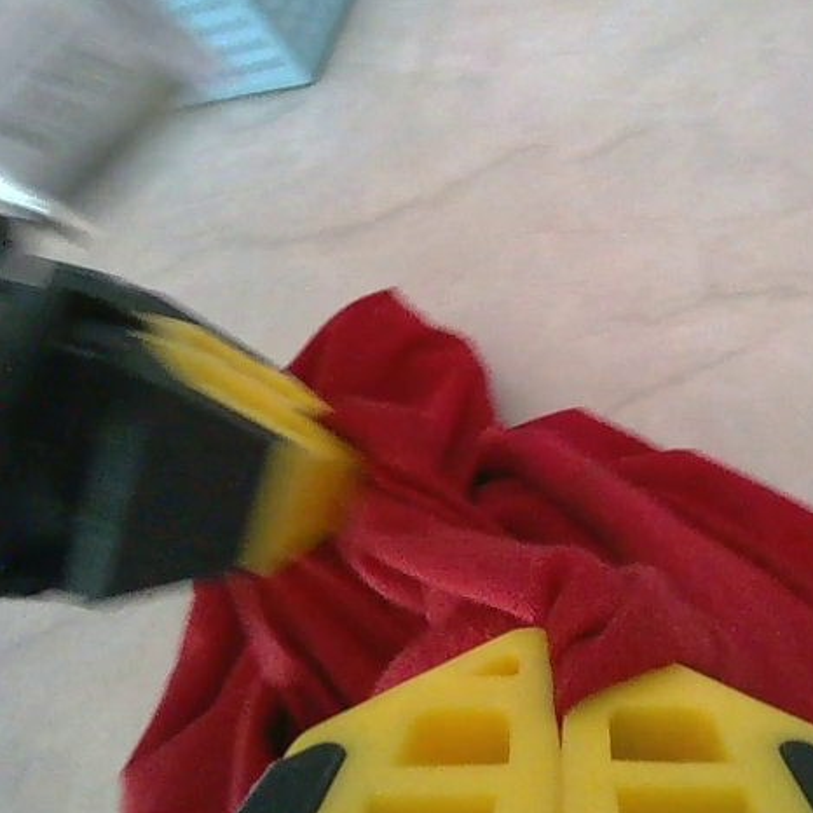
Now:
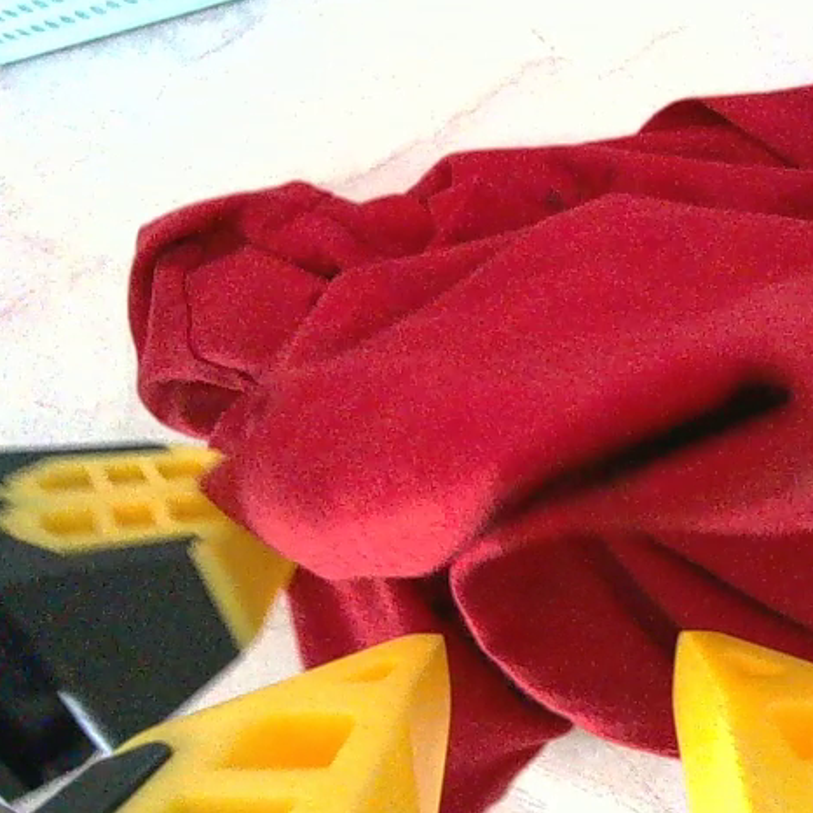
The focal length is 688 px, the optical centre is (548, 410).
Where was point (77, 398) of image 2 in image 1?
hidden
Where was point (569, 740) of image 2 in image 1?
hidden
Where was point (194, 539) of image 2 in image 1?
moved
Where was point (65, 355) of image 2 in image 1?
hidden
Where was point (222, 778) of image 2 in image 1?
on the gripper
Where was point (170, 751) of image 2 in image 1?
on the gripper
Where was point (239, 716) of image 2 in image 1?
on the gripper
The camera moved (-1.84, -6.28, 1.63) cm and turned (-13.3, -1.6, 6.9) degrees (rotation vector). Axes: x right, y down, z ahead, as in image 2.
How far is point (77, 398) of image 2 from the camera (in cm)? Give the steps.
Same point in image 1: hidden, so can't triangulate
Estimated depth ~ 40.3 cm
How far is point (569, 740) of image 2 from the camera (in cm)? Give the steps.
Same point in image 1: hidden, so can't triangulate
Estimated depth ~ 25.6 cm
